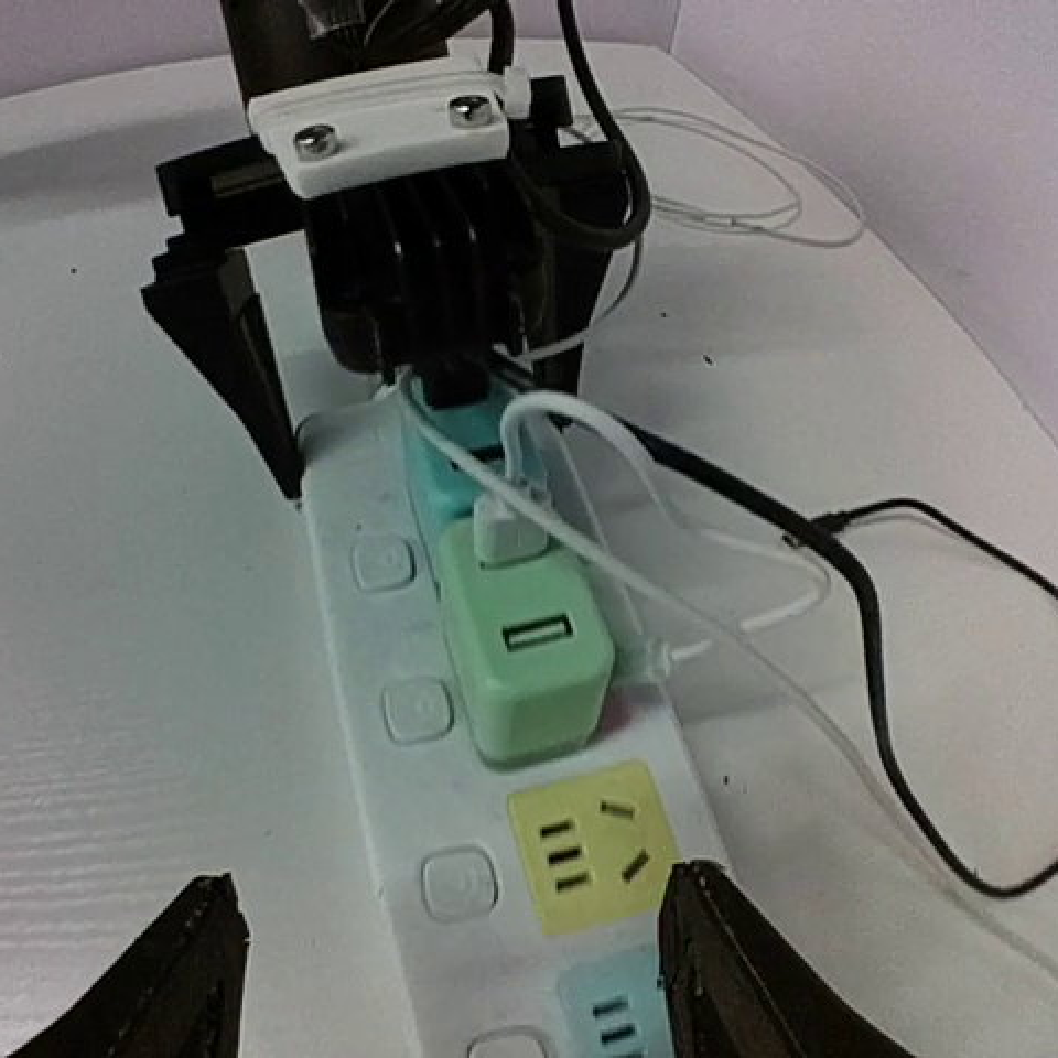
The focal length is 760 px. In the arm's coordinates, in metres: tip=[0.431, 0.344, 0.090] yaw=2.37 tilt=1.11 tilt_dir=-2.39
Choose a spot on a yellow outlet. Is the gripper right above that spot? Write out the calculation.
Yellow outlet: at (594, 843)
Going straight down, the gripper lands at: (431, 953)
Gap right in the image ≈ 0.035 m
Gap up in the image ≈ 0.023 m
Image right, in the arm's axes = (cos(yaw), sin(yaw)) = (cos(2.37), sin(2.37)) = (-0.717, 0.697)
Image up, in the arm's axes = (-sin(yaw), cos(yaw)) = (-0.697, -0.717)
Move = gap right * image right + gap up * image up = 0.035 * (-0.717, 0.697) + 0.023 * (-0.697, -0.717) = (-0.041, 0.008) m
Goal = tip + move = (0.431, 0.344) + (-0.041, 0.008) = (0.390, 0.352) m
Distance to move = sqrt((-0.041)^2 + 0.008^2) = 0.042 m
Lined up (within 0.02 m)? 0.042 >= 0.02, so no
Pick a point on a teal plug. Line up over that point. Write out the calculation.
Teal plug: at (452, 490)
Going straight down, the gripper lands at: (431, 953)
Gap right in the image ≈ 0.003 m
Gap up in the image ≈ 0.086 m
Image right, in the arm's axes = (cos(yaw), sin(yaw)) = (cos(2.37), sin(2.37)) = (-0.717, 0.697)
Image up, in the arm's axes = (-sin(yaw), cos(yaw)) = (-0.697, -0.717)
Move = gap right * image right + gap up * image up = 0.003 * (-0.717, 0.697) + 0.086 * (-0.697, -0.717) = (-0.062, -0.060) m
Goal = tip + move = (0.431, 0.344) + (-0.062, -0.060) = (0.369, 0.284) m
Distance to move = sqrt((-0.062)^2 + (-0.060)^2) = 0.086 m
Lined up already (within 0.02 m)? 0.086 >= 0.02, so no
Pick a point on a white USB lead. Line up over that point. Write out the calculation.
White USB lead: at (512, 525)
Going straight down, the gripper lands at: (431, 953)
Gap right in the image ≈ 0.013 m
Gap up in the image ≈ 0.071 m
Image right, in the arm's axes = (cos(yaw), sin(yaw)) = (cos(2.37), sin(2.37)) = (-0.717, 0.697)
Image up, in the arm's axes = (-sin(yaw), cos(yaw)) = (-0.697, -0.717)
Move = gap right * image right + gap up * image up = 0.013 * (-0.717, 0.697) + 0.071 * (-0.697, -0.717) = (-0.059, -0.042) m
Goal = tip + move = (0.431, 0.344) + (-0.059, -0.042) = (0.372, 0.302) m
Distance to move = sqrt((-0.059)^2 + (-0.042)^2) = 0.072 m
Lined up already (within 0.02 m)? 0.072 >= 0.02, so no
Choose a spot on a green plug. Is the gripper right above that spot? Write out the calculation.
Green plug: at (527, 640)
Going straight down, the gripper lands at: (431, 953)
Gap right in the image ≈ 0.017 m
Gap up in the image ≈ 0.053 m
Image right, in the arm's axes = (cos(yaw), sin(yaw)) = (cos(2.37), sin(2.37)) = (-0.717, 0.697)
Image up, in the arm's axes = (-sin(yaw), cos(yaw)) = (-0.697, -0.717)
Move = gap right * image right + gap up * image up = 0.017 * (-0.717, 0.697) + 0.053 * (-0.697, -0.717) = (-0.049, -0.026) m
Goal = tip + move = (0.431, 0.344) + (-0.049, -0.026) = (0.382, 0.318) m
Distance to move = sqrt((-0.049)^2 + (-0.026)^2) = 0.055 m
Lined up (within 0.02 m)? 0.055 >= 0.02, so no
